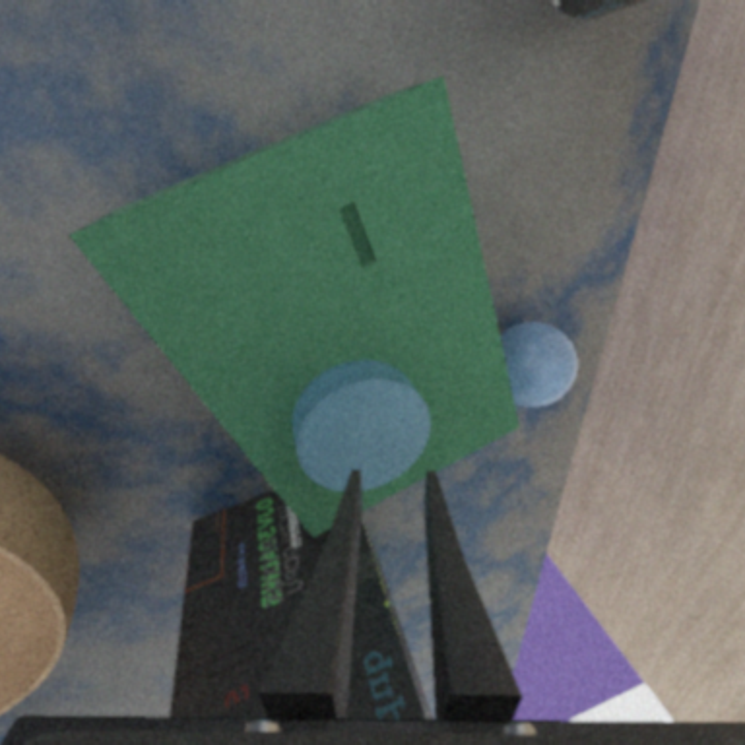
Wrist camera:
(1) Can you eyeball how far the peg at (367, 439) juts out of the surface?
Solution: approx. 14 mm
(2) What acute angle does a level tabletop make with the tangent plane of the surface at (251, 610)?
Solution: approx. 90°
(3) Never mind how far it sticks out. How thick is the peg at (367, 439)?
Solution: approx. 48 mm
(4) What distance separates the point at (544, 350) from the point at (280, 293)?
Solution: approx. 122 mm
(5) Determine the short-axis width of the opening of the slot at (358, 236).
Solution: approx. 5 mm
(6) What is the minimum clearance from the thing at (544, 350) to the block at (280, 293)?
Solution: approx. 4 mm
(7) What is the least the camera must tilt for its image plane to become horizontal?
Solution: approx. 33°
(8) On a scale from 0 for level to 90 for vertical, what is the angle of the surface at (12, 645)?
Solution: approx. 74°
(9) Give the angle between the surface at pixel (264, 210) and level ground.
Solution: approx. 0°
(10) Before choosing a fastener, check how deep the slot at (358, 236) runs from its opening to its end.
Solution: approx. 5 mm
